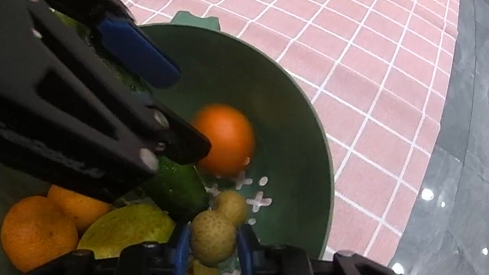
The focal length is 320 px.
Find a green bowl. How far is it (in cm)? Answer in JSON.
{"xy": [222, 69], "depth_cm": 17.2}
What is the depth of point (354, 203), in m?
0.192
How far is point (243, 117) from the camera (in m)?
0.180
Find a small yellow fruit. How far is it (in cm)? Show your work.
Location: (229, 203)
Edges: (219, 194), (246, 217)
Apparent span = sqrt((246 - 219)^2 + (217 - 194)^2) = 35 px
Physical span: about 2.0 cm
Depth = focal length * physical span / apparent span = 320 * 2.0 / 35 = 18.3 cm
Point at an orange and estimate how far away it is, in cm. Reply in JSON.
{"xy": [37, 233], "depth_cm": 14.7}
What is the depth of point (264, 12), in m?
0.278
